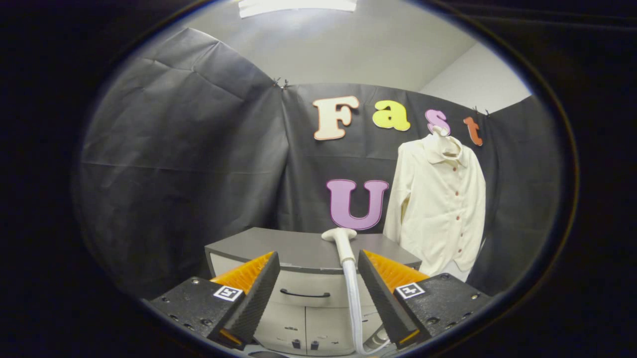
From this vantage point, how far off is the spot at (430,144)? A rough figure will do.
47 cm
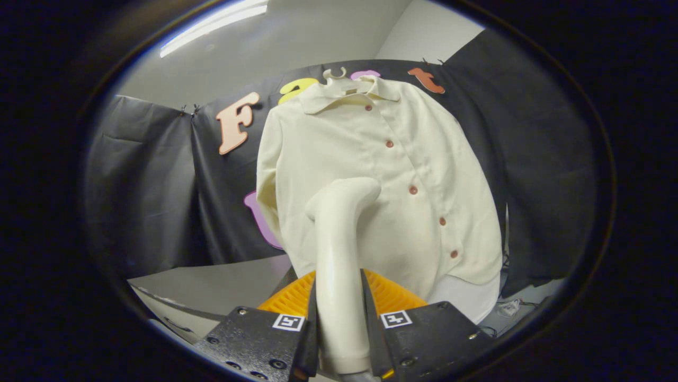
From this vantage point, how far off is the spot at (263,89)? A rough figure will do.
67 cm
